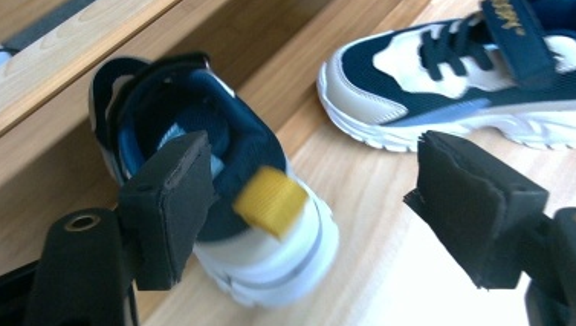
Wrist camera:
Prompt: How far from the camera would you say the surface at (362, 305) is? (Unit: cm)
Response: 20.9 centimetres.

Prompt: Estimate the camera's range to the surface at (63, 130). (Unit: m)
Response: 0.284 metres.

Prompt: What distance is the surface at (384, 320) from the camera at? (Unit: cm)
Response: 20.5 centimetres.

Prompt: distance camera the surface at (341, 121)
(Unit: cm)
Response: 23.9 centimetres.

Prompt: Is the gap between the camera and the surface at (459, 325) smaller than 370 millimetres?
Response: Yes.

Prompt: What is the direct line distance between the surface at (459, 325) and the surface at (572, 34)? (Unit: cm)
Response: 18.4 centimetres.

